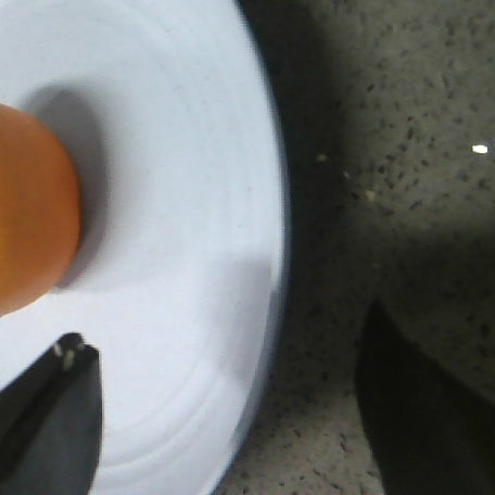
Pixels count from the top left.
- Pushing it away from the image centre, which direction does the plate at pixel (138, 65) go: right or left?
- Left.
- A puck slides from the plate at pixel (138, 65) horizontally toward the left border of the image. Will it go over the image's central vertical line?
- No.
